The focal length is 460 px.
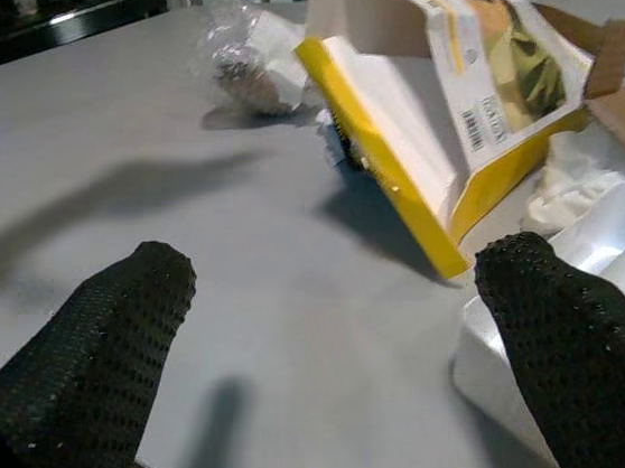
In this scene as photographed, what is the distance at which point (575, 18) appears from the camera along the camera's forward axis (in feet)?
0.879

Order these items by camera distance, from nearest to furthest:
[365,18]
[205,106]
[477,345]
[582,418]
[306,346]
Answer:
[582,418] < [477,345] < [306,346] < [365,18] < [205,106]

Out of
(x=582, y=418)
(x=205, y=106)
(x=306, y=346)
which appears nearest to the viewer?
(x=582, y=418)

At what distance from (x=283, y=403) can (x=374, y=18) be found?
0.526ft

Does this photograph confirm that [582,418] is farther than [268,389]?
No

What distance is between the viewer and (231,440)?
5.12 inches

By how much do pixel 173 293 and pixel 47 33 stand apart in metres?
1.192

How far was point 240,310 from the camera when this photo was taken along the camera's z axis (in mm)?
169

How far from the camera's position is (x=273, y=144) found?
0.904 feet

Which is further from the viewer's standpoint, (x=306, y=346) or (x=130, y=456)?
(x=306, y=346)

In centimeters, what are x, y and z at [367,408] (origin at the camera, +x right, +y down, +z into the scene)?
(1.6, 5.0, 13.1)

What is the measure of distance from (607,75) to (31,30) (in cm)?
114.6

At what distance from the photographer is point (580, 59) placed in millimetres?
246

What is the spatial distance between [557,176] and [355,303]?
0.100 m

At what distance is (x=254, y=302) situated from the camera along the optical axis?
172 millimetres

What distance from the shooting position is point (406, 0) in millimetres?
184

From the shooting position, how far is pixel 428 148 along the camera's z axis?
7.33 inches

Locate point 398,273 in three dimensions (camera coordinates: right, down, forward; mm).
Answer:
(33, 15, 174)

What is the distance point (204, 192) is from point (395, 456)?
0.165m

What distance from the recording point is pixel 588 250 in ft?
0.519

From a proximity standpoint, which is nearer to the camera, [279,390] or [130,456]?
[130,456]

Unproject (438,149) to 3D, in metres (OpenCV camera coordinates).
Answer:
(0.053, -0.035, 0.189)

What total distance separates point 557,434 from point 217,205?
0.596 feet
